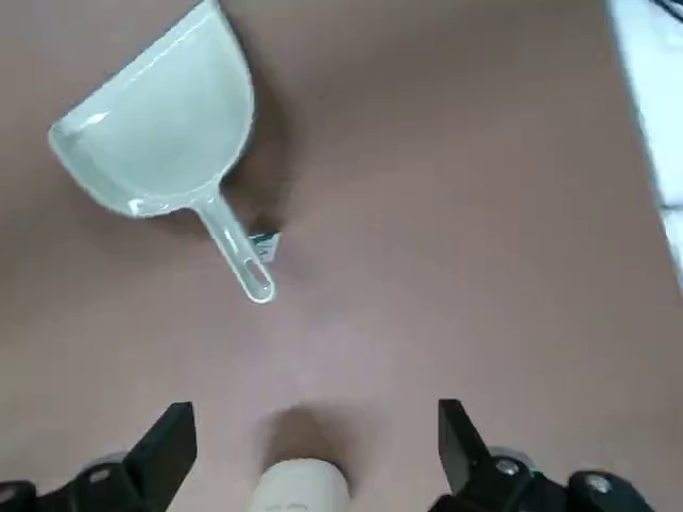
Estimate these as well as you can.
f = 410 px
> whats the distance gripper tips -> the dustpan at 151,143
roughly 41.9 cm
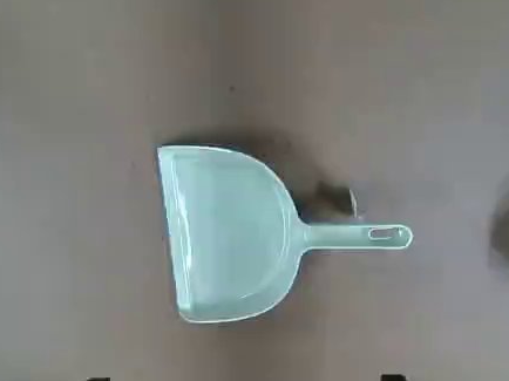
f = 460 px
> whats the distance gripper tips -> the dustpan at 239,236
roughly 44.2 cm
